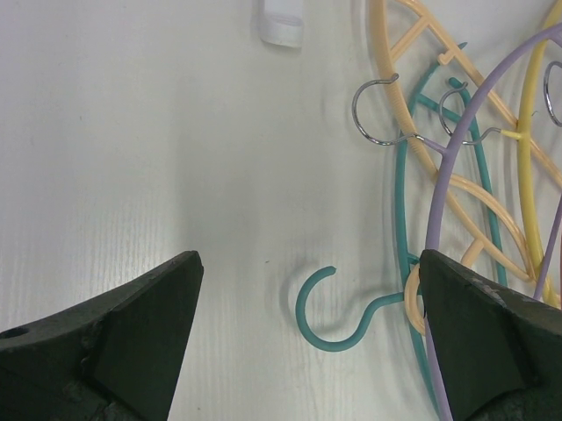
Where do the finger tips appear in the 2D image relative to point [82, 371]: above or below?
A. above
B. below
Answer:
A
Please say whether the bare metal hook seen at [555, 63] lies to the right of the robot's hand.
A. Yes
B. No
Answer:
A
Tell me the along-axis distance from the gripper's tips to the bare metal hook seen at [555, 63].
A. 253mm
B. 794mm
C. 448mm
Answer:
A
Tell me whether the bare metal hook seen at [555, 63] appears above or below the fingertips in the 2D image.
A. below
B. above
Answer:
B
